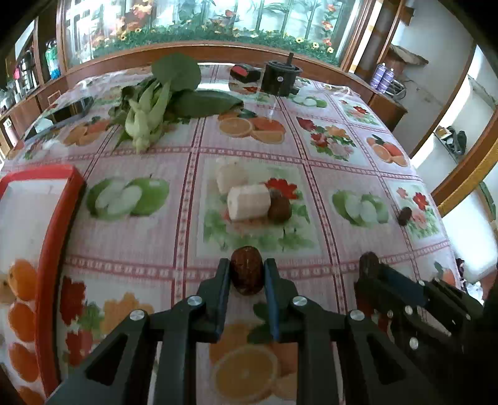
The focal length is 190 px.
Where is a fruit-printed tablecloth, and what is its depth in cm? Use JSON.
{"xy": [311, 174], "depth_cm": 19.5}
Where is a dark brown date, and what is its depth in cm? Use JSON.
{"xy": [245, 269], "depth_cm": 11.1}
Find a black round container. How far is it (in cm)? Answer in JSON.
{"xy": [280, 78], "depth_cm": 26.7}
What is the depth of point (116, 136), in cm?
18.0
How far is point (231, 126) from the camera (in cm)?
21.4
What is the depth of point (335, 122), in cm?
27.5
